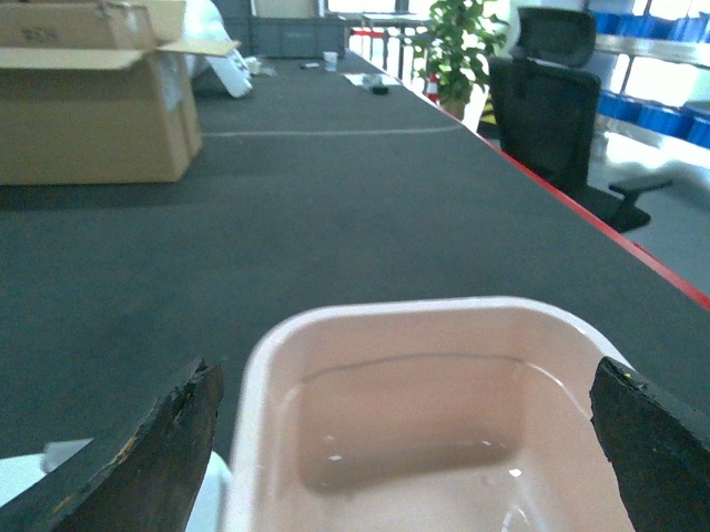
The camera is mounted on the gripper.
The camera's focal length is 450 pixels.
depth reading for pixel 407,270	64.9 cm
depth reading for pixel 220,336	51.9 cm
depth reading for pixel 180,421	8.3 cm
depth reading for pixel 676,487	7.6 cm
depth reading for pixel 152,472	7.6 cm
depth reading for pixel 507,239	73.6 cm
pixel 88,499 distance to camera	6.2 cm
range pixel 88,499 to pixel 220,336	47.5 cm
